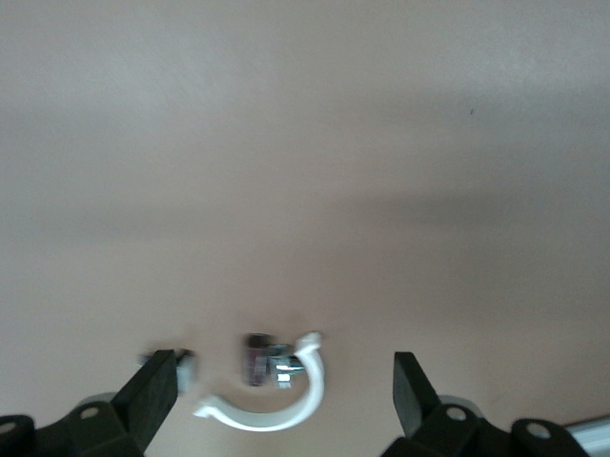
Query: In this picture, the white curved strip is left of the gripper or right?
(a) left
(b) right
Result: (a) left
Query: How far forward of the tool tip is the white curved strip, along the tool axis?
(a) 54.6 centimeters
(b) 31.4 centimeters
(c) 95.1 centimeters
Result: (b) 31.4 centimeters
